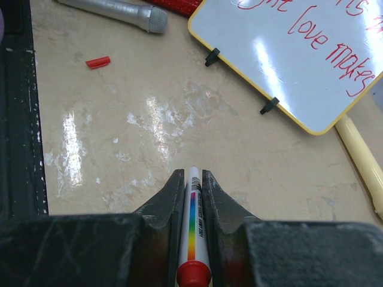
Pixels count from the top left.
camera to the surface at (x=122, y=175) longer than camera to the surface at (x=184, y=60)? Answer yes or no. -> no
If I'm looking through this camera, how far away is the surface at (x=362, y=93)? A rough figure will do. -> 16in
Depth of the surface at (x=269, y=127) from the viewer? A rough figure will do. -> 18in
